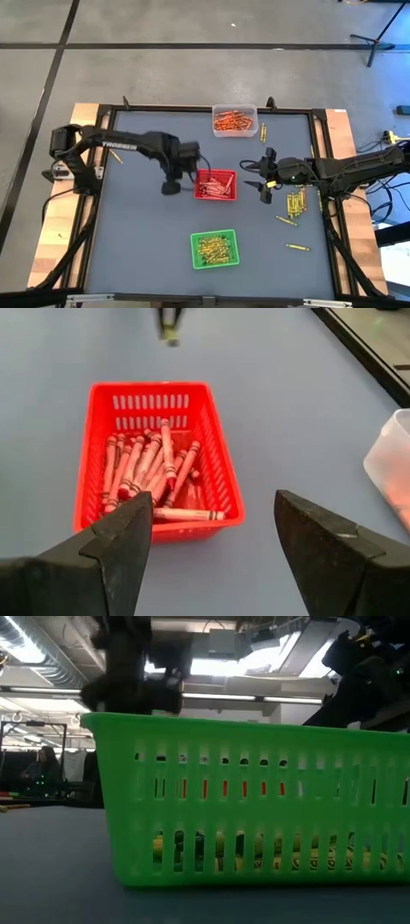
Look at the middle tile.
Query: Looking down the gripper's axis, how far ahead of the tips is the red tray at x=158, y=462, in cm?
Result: Roughly 14.0 cm.
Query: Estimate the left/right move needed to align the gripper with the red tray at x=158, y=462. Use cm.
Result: It's 3.7 cm left.
